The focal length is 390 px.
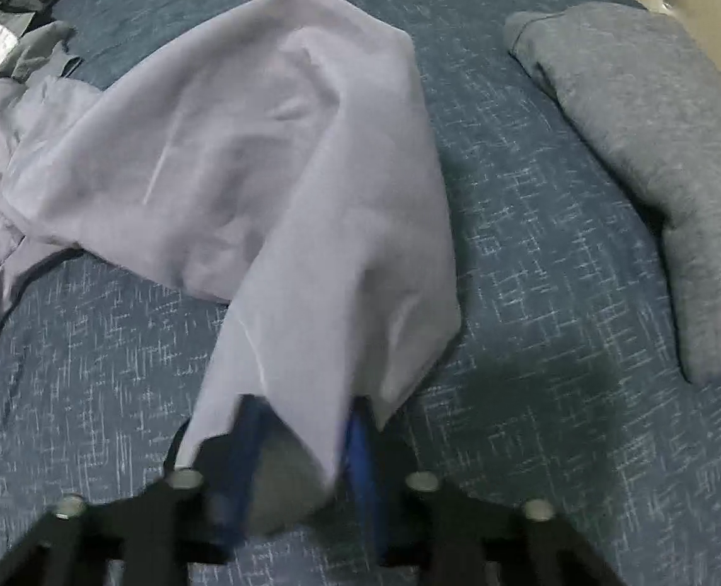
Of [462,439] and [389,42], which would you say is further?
[462,439]

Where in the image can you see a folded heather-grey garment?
(669, 160)

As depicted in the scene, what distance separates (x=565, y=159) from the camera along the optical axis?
0.710 feet

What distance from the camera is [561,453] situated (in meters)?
0.150

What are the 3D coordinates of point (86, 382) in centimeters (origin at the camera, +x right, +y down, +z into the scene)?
(-16.0, 5.3, 18.1)

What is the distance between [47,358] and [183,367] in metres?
0.110

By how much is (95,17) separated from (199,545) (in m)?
0.678

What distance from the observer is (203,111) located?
14.6 centimetres

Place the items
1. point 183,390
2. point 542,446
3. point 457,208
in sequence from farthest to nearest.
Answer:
point 457,208, point 183,390, point 542,446

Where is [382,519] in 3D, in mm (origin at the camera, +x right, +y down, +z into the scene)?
(6, 43, 65)

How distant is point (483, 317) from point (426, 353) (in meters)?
0.048

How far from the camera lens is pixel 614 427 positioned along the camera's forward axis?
15.2cm

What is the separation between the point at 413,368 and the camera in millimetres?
144

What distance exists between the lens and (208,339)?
187mm

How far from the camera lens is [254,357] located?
0.110 meters

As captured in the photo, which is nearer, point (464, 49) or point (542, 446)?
point (542, 446)

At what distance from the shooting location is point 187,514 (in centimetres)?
6.1

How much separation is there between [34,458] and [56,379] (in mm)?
57
